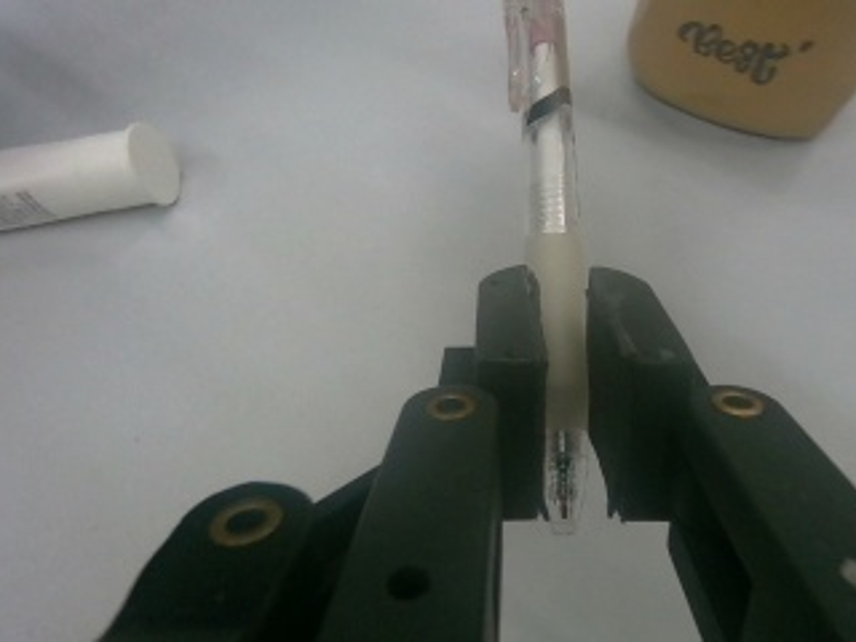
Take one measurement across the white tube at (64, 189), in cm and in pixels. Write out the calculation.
Actual size ≈ 2.4 cm
Edges: (56, 142), (69, 219)
Size in the image = sqrt((69 - 56)^2 + (219 - 142)^2) = 78 px
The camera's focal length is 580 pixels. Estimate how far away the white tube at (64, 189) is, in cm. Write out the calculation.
Depth = focal length * actual size / size in the image = 580 * 2.4 / 78 = 17.8 cm
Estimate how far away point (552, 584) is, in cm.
13.8
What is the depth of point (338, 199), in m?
0.198
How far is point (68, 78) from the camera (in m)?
0.236
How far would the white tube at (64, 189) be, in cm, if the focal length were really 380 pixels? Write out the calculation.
Depth = focal length * actual size / size in the image = 380 * 2.4 / 78 = 11.7 cm
